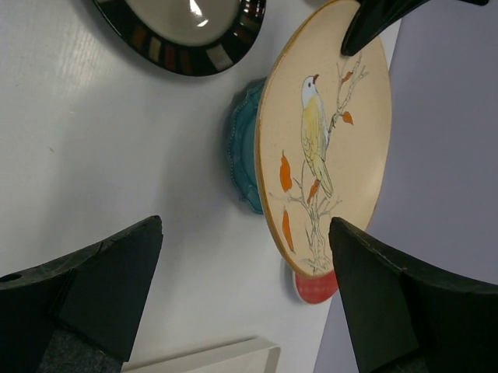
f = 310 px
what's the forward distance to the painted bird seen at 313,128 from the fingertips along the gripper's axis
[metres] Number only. 0.10
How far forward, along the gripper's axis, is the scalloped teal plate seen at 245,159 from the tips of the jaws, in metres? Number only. 0.22
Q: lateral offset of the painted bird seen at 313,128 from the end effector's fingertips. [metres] right 0.05
